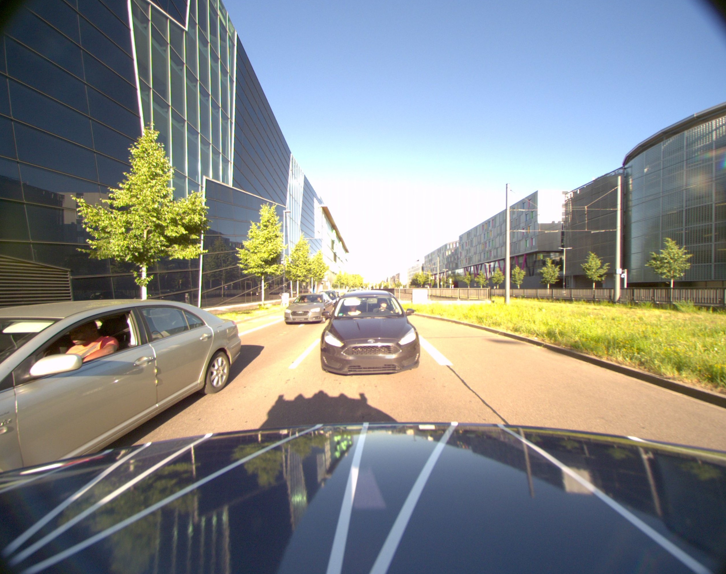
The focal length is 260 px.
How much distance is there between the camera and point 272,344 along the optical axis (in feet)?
27.0

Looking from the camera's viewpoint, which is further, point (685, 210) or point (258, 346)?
point (685, 210)

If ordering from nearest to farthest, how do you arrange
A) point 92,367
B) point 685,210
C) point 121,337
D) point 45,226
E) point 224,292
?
1. point 92,367
2. point 121,337
3. point 45,226
4. point 224,292
5. point 685,210

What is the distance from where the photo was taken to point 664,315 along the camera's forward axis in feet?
45.9

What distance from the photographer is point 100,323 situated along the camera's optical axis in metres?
2.69

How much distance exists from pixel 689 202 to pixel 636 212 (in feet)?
24.2

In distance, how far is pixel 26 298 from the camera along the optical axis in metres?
9.27

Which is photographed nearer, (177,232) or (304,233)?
(177,232)

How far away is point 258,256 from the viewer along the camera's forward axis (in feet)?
58.9

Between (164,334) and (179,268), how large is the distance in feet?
53.5

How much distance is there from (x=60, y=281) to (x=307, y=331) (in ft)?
31.9

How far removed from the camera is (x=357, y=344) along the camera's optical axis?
4.31 m

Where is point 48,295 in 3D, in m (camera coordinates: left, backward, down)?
(11.69, -9.88, 0.33)

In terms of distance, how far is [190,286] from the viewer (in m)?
17.7

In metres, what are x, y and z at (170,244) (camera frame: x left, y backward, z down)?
(7.17, -9.86, -1.58)

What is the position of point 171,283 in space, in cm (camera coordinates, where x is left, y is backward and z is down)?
(1158, -1603, -18)

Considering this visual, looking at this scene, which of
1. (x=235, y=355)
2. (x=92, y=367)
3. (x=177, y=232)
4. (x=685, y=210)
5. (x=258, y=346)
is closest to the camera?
(x=92, y=367)

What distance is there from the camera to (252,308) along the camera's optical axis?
21.3 metres

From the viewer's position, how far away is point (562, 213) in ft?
229

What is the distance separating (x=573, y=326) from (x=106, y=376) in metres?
11.4

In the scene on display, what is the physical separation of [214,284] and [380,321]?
19089mm

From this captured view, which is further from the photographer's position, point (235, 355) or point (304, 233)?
point (304, 233)

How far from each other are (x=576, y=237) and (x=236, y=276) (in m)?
67.9
